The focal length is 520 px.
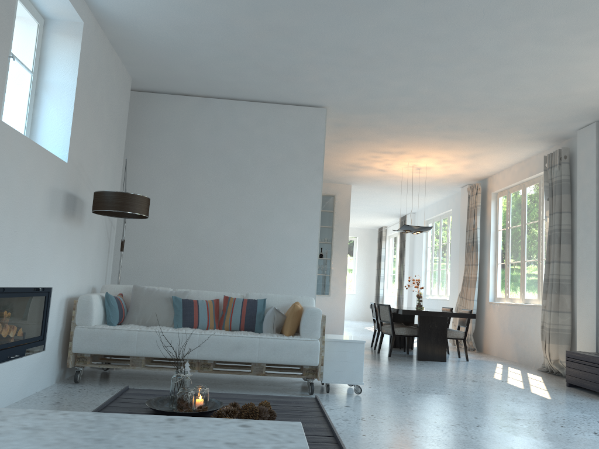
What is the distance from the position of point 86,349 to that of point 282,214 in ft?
9.18

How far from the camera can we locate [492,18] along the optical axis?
14.0ft

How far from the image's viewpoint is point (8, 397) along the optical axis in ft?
11.6

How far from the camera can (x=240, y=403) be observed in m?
3.19

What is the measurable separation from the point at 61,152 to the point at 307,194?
2.96 m

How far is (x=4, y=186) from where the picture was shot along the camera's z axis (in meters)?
3.29

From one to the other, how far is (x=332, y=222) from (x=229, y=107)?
5.03 m

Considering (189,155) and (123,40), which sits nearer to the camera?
(123,40)

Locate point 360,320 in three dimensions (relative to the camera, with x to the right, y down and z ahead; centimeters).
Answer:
(212, 311, 1802)

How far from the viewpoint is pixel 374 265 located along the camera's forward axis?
59.9ft

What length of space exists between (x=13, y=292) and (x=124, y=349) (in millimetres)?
1134

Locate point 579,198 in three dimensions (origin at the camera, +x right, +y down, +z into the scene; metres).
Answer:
(3.59, -0.42, 6.64)

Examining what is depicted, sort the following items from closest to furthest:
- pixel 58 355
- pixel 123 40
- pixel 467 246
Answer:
pixel 58 355, pixel 123 40, pixel 467 246

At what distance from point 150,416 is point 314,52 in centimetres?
462

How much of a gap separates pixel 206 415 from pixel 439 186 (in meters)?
8.82

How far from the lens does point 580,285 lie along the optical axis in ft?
21.3

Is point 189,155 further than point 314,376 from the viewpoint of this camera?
Yes

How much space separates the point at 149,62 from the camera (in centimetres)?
555

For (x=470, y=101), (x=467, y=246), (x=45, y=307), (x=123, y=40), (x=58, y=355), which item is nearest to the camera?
(x=45, y=307)

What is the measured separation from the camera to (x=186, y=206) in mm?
6264

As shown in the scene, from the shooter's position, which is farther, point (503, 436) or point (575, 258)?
point (575, 258)

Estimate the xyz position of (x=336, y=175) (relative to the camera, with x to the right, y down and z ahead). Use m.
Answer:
(0.74, -1.11, 10.31)

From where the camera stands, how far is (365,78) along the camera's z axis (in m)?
5.60
